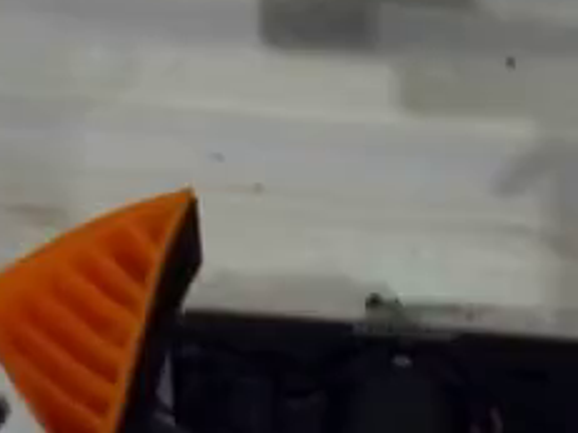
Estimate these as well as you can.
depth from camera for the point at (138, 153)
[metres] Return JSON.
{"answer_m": 0.367}

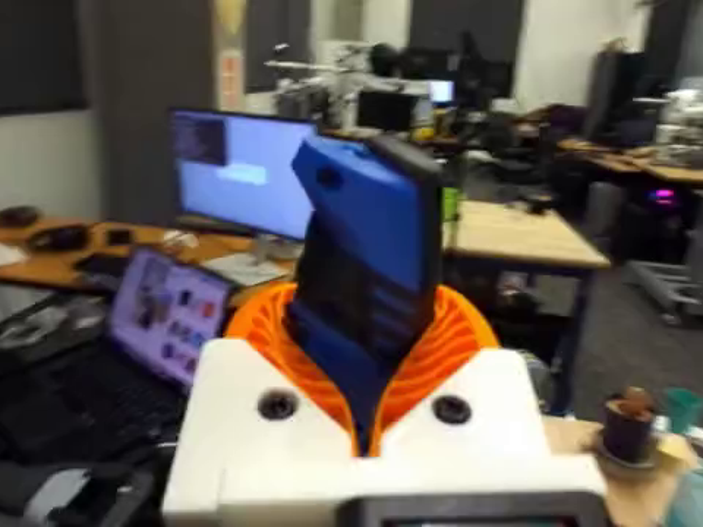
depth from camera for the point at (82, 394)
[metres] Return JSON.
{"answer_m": 0.893}

